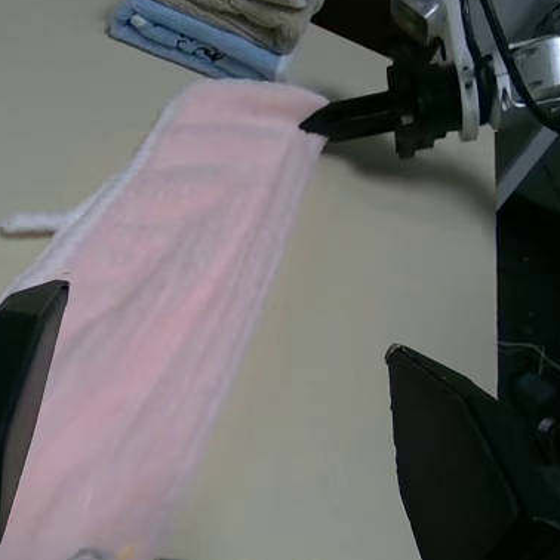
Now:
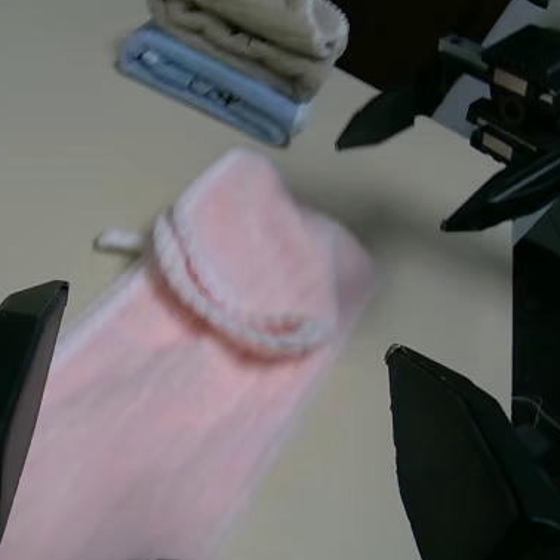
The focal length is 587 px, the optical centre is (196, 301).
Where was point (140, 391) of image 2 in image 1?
[152, 306]
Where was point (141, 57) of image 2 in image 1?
[130, 21]
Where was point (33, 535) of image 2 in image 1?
[69, 421]
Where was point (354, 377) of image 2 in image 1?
[346, 290]
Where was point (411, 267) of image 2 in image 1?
[395, 198]
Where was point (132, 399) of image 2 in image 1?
[146, 312]
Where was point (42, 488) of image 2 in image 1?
[73, 384]
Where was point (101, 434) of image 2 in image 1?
[121, 341]
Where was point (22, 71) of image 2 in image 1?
[20, 41]
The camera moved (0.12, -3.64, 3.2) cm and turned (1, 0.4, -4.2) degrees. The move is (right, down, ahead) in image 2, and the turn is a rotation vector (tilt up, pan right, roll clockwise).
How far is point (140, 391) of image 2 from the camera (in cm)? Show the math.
Match in image 1: (152, 306)
Lens distortion: small
Corrected for the turn = (152, 306) rotated by (-1, -0.4, 4.2) degrees = (147, 313)
Shift in y = 313 - 391 = -78 px
Pixels from centre = 313 - 301 = 12 px
Depth = (focal length * move down - pixels from centre * move ahead) / shift = (587 * (-3.64) - 12 * 3.2) / (-78) = (-2136.68 - 38.4) / (-78) = -2175.08 / (-78) = 27.9 cm
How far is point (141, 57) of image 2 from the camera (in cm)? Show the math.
Match in image 1: (130, 21)
Lens distortion: small
Corrected for the turn = (130, 21) rotated by (-1, -0.4, 4.2) degrees = (147, 29)
Shift in y = 29 - 57 = -28 px
Pixels from centre = 29 - 301 = -272 px
Depth = (focal length * move down - pixels from centre * move ahead) / shift = (587 * (-3.64) - (-272) * 3.2) / (-28) = (-2136.68 - (-870.4)) / (-28) = -1266.28 / (-28) = 45.2 cm
